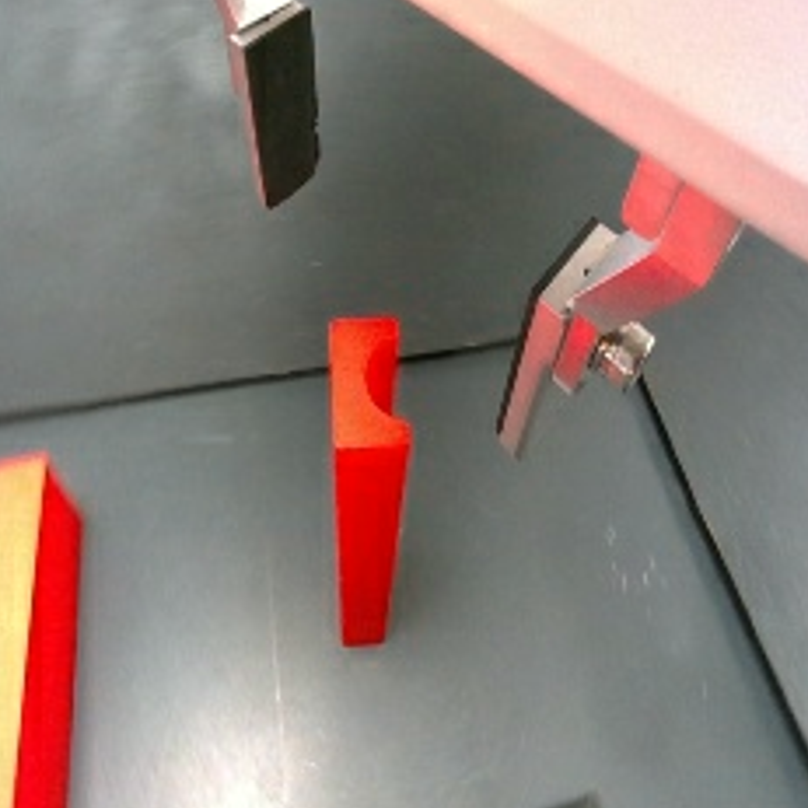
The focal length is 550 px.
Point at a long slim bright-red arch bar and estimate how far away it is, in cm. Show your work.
Position in the image: (372, 445)
Edges: (337, 483), (404, 480)
Span in the image = sqrt((404 - 337)^2 + (483 - 480)^2) = 67 px
Actual span ≈ 2.1 cm
Depth = focal length * actual span / span in the image = 550 * 2.1 / 67 = 17.2 cm
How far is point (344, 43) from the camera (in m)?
0.321
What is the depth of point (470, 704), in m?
0.273
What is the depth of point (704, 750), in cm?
26.7
